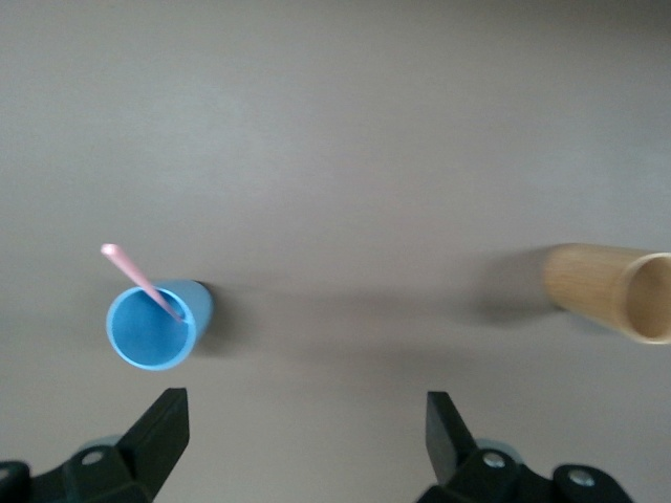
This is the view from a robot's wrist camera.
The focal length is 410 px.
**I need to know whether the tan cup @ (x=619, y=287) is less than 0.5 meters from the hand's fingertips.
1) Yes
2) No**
1) Yes

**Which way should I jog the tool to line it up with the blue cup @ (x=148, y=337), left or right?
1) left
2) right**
1) left

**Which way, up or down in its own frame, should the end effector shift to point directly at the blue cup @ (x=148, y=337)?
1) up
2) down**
2) down

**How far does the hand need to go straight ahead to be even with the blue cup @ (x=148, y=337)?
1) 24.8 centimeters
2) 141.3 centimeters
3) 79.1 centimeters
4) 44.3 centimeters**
1) 24.8 centimeters

